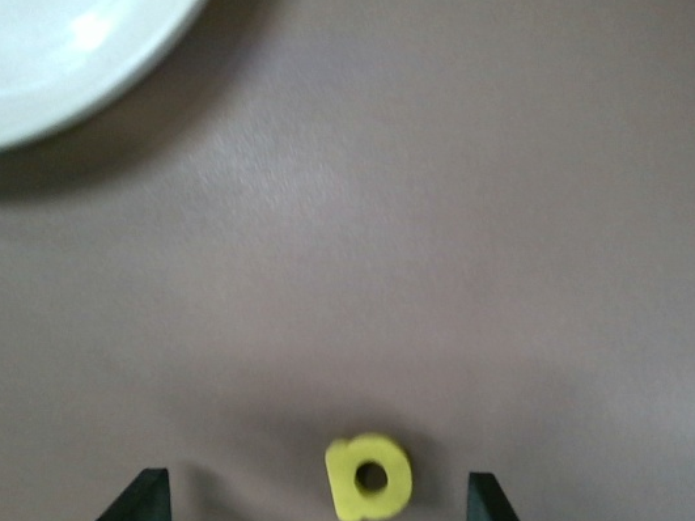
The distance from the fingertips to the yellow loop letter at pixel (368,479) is 1.6 centimeters.
